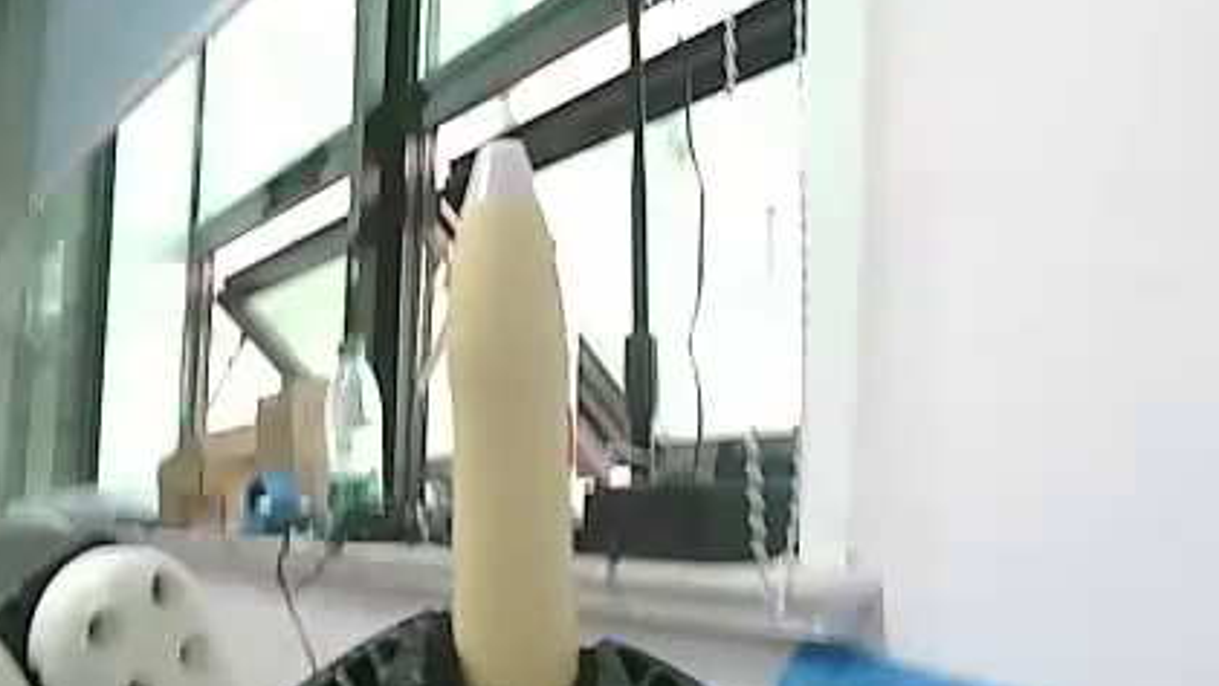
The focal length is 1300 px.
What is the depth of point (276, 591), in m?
1.441
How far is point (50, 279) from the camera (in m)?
2.568
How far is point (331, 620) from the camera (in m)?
1.309
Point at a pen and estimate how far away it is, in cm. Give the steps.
Location: (513, 580)
Edges: (452, 620), (574, 616)
Size in the image = √((574 − 452)² + (620 − 616)²) = 122 px
Actual size ≈ 1.2 cm
Depth = focal length × actual size ÷ size in the image = 1300 × 1.2 ÷ 122 = 12.8 cm
